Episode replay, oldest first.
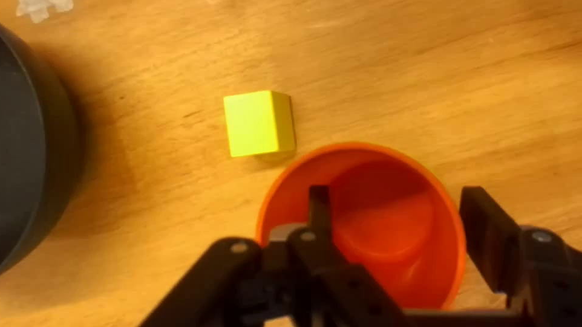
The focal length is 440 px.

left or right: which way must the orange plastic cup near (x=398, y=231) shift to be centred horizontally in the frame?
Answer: Left
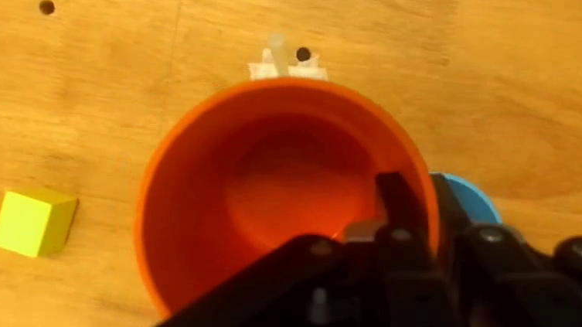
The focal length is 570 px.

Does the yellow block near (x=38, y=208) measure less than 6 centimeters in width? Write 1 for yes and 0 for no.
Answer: 1
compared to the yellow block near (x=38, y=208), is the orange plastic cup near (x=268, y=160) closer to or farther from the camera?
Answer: Closer
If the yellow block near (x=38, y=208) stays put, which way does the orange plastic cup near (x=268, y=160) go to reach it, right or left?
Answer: Left
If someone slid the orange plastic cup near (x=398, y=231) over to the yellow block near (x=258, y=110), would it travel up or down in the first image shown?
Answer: Up
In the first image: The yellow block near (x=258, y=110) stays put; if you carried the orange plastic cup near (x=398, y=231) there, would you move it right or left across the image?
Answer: Left
